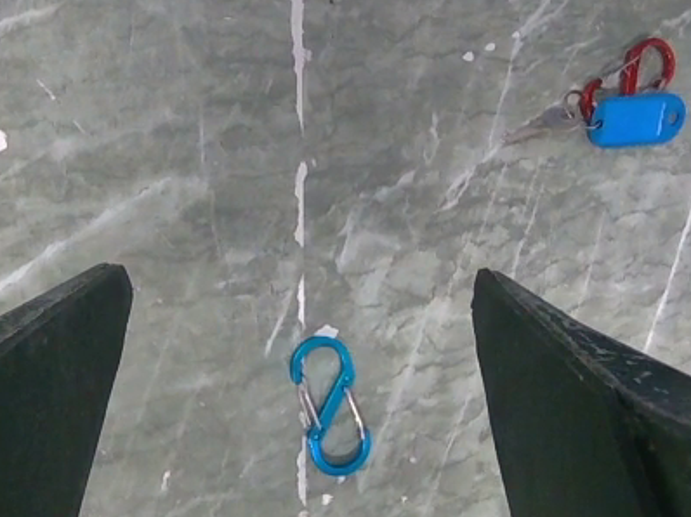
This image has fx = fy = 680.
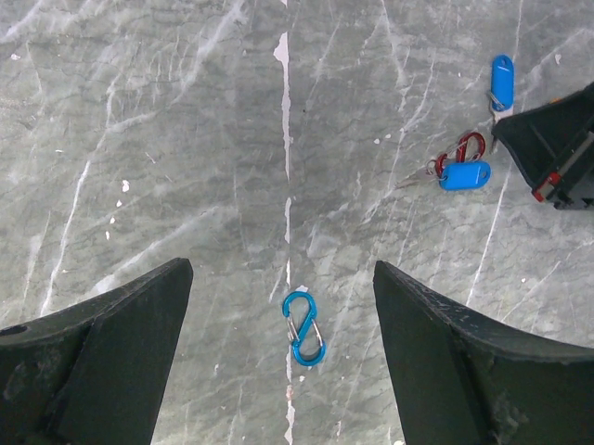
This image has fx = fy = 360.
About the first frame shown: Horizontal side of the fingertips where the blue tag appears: right
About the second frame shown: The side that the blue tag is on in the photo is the right.
